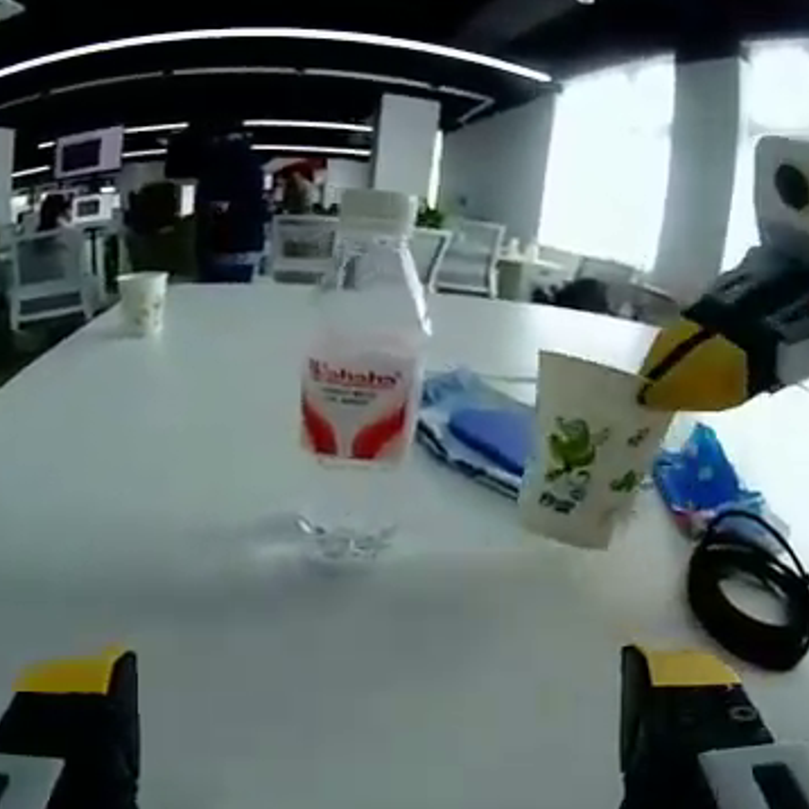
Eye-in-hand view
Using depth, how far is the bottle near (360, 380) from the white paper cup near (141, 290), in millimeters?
508
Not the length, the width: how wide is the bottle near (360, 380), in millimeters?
49
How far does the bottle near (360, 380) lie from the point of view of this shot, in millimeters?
191
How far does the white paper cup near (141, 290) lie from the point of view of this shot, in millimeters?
561
